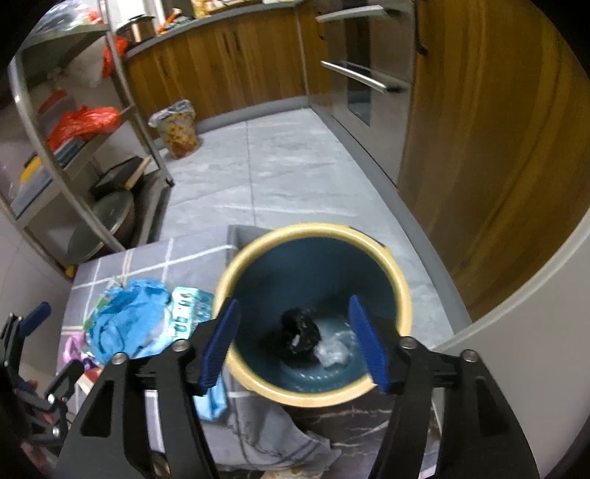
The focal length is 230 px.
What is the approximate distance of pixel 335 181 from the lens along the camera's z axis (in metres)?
0.833

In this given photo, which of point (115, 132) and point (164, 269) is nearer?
point (164, 269)

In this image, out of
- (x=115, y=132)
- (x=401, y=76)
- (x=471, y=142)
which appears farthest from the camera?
(x=115, y=132)

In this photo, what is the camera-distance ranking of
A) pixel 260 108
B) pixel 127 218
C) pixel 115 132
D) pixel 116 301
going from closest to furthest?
1. pixel 116 301
2. pixel 127 218
3. pixel 115 132
4. pixel 260 108

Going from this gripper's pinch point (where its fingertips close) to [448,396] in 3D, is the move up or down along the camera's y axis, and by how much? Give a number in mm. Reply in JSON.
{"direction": "down", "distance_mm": 18}

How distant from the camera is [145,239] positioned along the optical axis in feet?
2.146

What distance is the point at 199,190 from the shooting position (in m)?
0.922

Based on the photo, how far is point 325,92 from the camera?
96.0 cm

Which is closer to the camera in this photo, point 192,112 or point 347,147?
point 347,147

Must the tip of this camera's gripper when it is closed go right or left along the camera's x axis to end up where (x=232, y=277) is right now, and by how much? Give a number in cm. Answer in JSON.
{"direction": "left", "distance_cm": 9.2}

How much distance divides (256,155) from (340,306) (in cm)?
83.8

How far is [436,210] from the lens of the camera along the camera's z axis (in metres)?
0.445

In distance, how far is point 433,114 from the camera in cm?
34.4

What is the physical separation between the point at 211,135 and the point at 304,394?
1.499 m

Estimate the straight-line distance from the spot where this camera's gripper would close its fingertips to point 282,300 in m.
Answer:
0.338

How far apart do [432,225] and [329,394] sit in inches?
17.45

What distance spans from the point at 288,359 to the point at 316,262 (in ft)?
0.749

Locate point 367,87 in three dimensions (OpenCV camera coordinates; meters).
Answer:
(0.220, -0.484, 0.559)

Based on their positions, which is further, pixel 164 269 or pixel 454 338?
pixel 164 269

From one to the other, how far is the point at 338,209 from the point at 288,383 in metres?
0.549

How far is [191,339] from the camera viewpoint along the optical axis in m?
0.075

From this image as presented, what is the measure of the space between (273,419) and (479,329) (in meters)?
0.326

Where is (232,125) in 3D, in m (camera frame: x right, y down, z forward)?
(-0.424, -0.788, 1.333)

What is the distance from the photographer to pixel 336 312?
0.486 m

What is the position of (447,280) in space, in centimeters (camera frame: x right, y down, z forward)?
(36.4, 9.0, 45.5)

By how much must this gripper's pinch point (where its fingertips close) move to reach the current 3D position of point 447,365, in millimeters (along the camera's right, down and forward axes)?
(54, 8, -69)

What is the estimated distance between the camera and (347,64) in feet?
1.979
